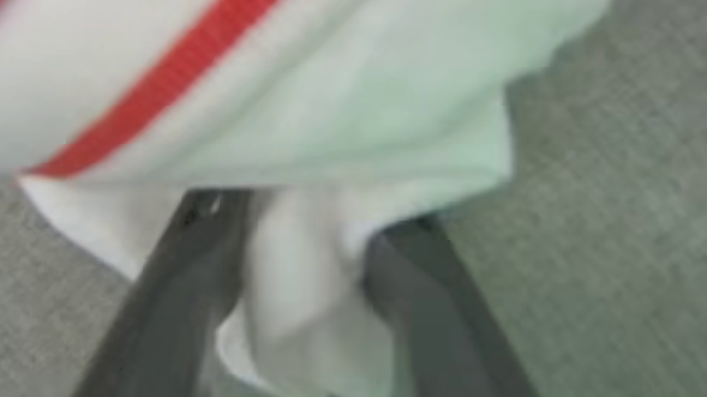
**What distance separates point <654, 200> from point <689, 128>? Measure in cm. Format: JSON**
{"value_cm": 1.3}

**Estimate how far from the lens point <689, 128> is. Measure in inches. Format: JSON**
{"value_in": 3.8}

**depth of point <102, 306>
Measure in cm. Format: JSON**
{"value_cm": 9.7}

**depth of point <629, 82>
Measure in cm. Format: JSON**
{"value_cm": 9.4}

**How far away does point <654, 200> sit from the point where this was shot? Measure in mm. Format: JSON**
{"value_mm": 100}

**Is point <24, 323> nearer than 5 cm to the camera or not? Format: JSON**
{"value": false}

